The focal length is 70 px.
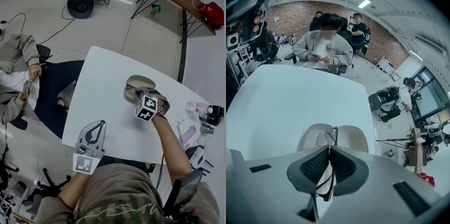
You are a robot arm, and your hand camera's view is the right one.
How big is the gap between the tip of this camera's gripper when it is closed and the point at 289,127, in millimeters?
119

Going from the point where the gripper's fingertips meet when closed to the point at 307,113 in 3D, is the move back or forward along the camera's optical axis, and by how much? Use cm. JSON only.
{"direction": "forward", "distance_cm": 8.0}

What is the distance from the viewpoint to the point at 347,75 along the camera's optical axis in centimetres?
193.1

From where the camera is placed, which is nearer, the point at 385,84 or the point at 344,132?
the point at 344,132

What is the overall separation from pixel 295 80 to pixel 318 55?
0.438m

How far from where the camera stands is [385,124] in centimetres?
156.5

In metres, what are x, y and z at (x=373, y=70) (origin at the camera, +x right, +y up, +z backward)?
(1.934, 2.205, -3.068)

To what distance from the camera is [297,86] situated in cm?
20.7

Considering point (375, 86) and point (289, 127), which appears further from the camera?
point (375, 86)

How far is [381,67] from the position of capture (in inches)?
143.63

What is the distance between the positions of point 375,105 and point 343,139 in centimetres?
129.5

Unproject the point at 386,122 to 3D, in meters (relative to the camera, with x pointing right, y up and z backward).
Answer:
(1.311, -0.278, -1.593)

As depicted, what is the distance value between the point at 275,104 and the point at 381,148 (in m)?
1.808

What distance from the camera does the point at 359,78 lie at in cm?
207.7

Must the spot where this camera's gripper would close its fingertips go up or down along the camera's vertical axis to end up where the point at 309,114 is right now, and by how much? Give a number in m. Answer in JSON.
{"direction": "up", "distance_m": 0.049}

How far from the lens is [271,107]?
0.143m

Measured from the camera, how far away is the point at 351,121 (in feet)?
0.748

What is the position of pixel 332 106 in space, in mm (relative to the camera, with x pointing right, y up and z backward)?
(-17, 17, -225)

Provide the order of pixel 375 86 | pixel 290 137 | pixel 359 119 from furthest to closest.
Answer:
pixel 375 86, pixel 359 119, pixel 290 137

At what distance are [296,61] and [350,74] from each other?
1806mm

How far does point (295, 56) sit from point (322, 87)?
0.726 metres

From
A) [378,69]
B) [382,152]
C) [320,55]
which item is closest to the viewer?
[320,55]

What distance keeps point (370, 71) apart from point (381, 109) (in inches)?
102.95

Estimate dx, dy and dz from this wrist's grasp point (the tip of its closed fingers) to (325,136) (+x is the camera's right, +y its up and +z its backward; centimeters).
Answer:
(-1.1, -0.9, -6.3)

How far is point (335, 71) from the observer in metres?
0.667

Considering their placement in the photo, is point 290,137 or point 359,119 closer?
point 290,137

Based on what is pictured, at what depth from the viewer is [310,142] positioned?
5.90 inches
